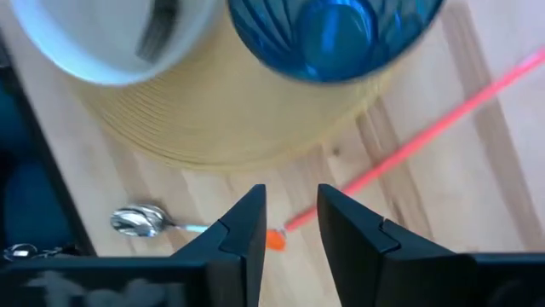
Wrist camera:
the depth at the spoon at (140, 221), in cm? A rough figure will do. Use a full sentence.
The depth of the spoon at (140, 221) is 27 cm.
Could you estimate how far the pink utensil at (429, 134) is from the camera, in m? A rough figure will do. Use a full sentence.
In this image, the depth of the pink utensil at (429, 134) is roughly 0.21 m.
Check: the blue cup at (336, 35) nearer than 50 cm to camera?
yes
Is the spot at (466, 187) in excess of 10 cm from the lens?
yes
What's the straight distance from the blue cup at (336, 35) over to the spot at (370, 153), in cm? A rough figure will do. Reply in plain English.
Straight-line distance, the blue cup at (336, 35) to the spot at (370, 153): 10 cm.
